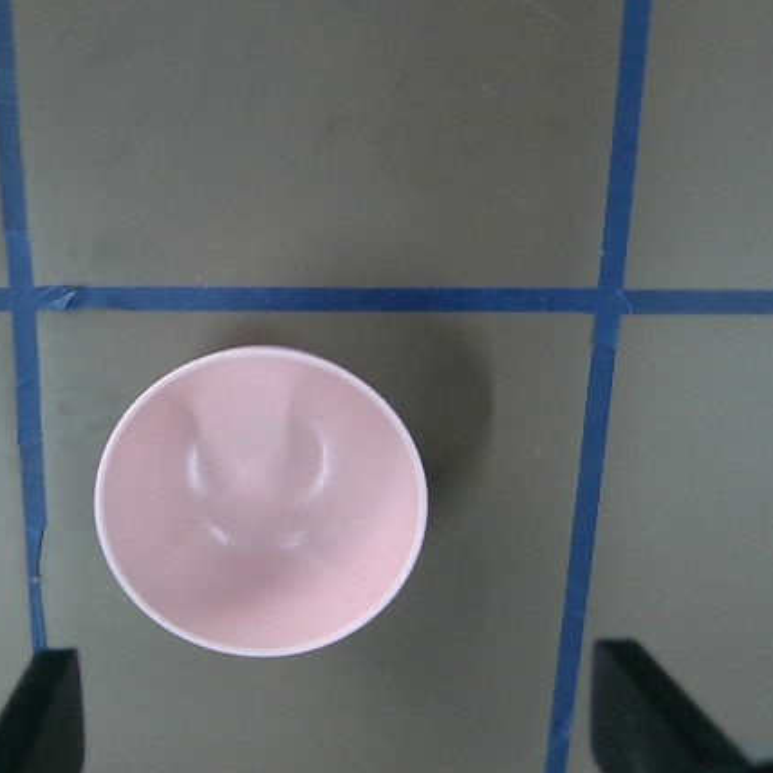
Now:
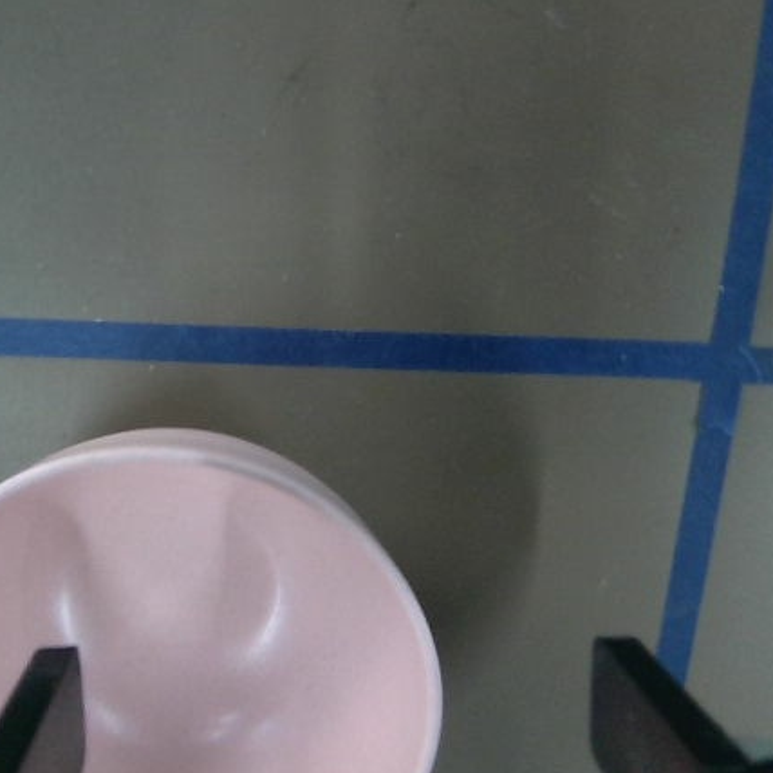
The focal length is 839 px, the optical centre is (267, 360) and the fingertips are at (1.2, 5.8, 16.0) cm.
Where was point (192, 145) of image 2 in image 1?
[265, 174]
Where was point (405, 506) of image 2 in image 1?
[406, 401]
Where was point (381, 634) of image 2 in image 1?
[392, 470]
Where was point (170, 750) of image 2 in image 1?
[260, 555]
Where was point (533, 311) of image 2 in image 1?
[483, 271]
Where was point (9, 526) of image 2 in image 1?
[160, 414]
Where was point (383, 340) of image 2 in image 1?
[388, 293]
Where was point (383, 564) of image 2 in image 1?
[394, 421]
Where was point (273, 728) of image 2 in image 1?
[322, 538]
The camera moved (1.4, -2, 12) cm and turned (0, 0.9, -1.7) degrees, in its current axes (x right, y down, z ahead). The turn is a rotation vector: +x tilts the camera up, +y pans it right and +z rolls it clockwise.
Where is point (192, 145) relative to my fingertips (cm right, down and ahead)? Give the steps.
In image 1: (265, 174)
Lens distortion: small
With the camera's turn undone = (265, 174) rotated by (0, -0.9, 1.7) degrees = (257, 174)
Parallax in x = 257 − 192 = 65 px
Pixels from centre = 257 − 267 = -10 px
Depth = (focal length × move right − pixels from centre × move ahead) / parallax = (839 × 1.4 − (-10) × 12) / 65 = (1174.6 − (-120)) / 65 = 1294.6 / 65 = 19.9 cm
Right of the camera = (x − centre x) × depth / focal length = (192 − 267) × 19.9 / 839 = -1.8 cm
Down from the camera = (y − centre y) × depth / focal length = (145 − 360) × 19.9 / 839 = -5.1 cm
From the fingertips = (right, down, depth) − fingertips = (-1.8, -5.1, 19.9) − (1.2, 5.8, 16.0) = (-3.0, -10.9, 3.9) cm
Would the fingertips close on that exact spot? no
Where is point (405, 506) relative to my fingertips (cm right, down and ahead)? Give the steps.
In image 1: (406, 401)
Lens distortion: small
With the camera's turn undone = (406, 401) rotated by (0, -0.9, 1.7) degrees = (391, 405)
Parallax in y = 405 − 506 = -101 px
Pixels from centre = 405 − 360 = 45 px
Depth = (focal length × move down − pixels from centre × move ahead) / parallax = (839 × (-2) − 45 × 12) / (-101) = (-1678 − 540) / (-101) = -2218 / (-101) = 22.0 cm
Right of the camera = (x − centre x) × depth / focal length = (405 − 267) × 22.0 / 839 = 3.6 cm
Down from the camera = (y − centre y) × depth / focal length = (506 − 360) × 22.0 / 839 = 3.8 cm
From the fingertips = (right, down, depth) − fingertips = (3.6, 3.8, 22.0) − (1.2, 5.8, 16.0) = (2.4, -2.0, 6.0) cm
Would the fingertips close on that exact spot? no
